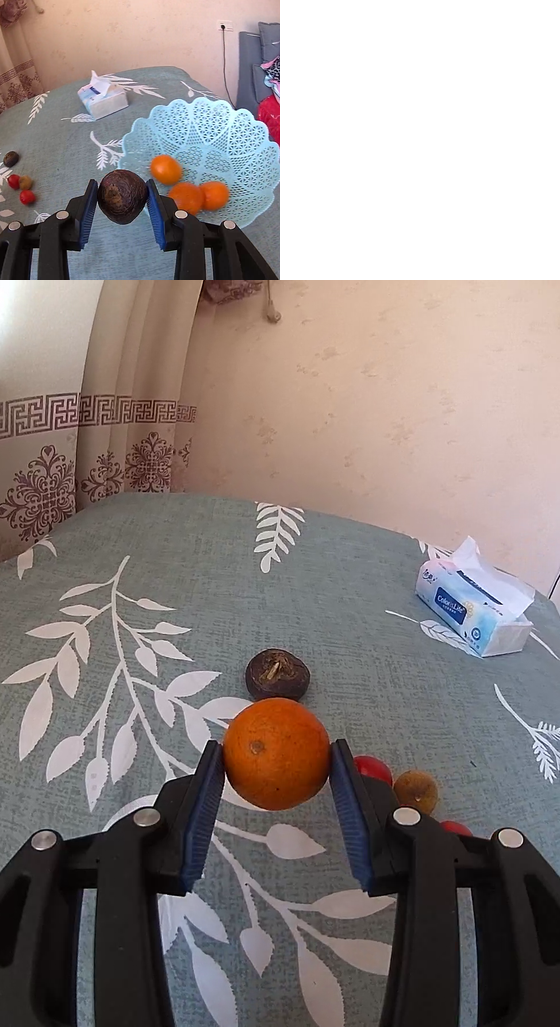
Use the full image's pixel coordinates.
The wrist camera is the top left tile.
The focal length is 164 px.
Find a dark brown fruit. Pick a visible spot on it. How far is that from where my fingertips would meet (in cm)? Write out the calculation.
Where the fingertips would meet: pixel (121, 188), depth: about 12.9 cm
Dark brown fruit: pixel (122, 199), depth: about 10.2 cm
Forward = object depth - fingertip depth = 10.2 - 12.9 = -2.7 cm
Right of the fingertips: about 0.0 cm
Down from the fingertips: about 0.0 cm
Distance = sqrt(forward^2 + right^2 + down^2) = sqrt((-2.7)^2 + 0.0^2 + 0.0^2) = 2.7 cm
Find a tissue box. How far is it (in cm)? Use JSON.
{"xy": [102, 99], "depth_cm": 35.3}
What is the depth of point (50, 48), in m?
0.939
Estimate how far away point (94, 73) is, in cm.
40.9
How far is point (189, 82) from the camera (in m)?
0.433
